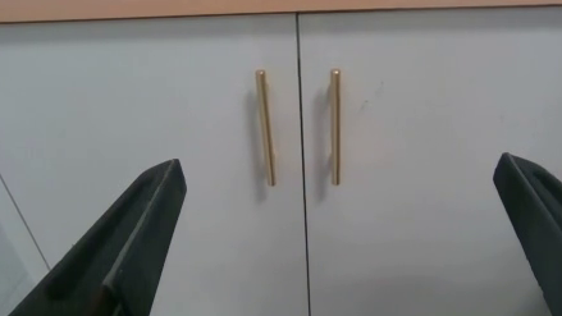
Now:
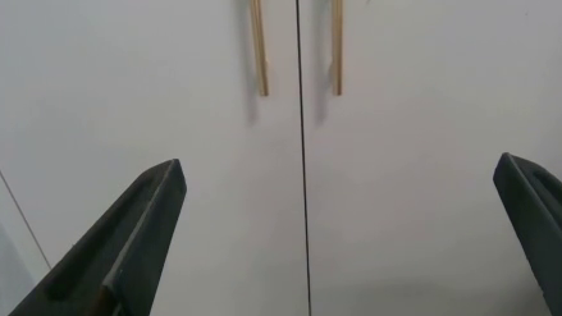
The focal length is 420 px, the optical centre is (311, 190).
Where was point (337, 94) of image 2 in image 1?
[336, 183]
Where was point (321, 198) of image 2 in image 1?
[322, 262]
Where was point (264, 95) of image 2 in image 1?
[271, 184]
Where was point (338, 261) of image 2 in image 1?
[337, 313]
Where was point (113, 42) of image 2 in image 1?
[138, 139]
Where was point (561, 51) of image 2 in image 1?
[533, 144]
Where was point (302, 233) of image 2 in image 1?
[305, 290]
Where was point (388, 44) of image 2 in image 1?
[380, 140]
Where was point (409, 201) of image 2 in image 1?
[400, 263]
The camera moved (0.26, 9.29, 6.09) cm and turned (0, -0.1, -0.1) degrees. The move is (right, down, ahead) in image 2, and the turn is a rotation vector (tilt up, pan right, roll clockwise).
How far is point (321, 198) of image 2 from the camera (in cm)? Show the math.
In image 1: (322, 262)
Lens distortion: small
Corrected for the turn = (322, 262) rotated by (0, 0.1, 0.1) degrees = (323, 262)
Disparity in y = 262 − 198 = 64 px
Pixels from centre = 262 − 190 = 72 px
Depth = (focal length × move down − pixels from centre × move ahead) ÷ disparity = (420 × 9.29 − 72 × 6.09) ÷ 64 = (3901.8 − 438.48) ÷ 64 = 3463.32 ÷ 64 = 54.1 cm
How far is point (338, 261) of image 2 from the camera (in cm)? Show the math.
In image 1: (337, 313)
Lens distortion: small
Corrected for the turn = (337, 313) rotated by (0, 0.1, 0.1) degrees = (338, 313)
Disparity in y = 313 − 261 = 52 px
Pixels from centre = 313 − 190 = 123 px
Depth = (focal length × move down − pixels from centre × move ahead) ÷ disparity = (420 × 9.29 − 123 × 6.09) ÷ 52 = (3901.8 − 749.07) ÷ 52 = 3152.73 ÷ 52 = 60.6 cm
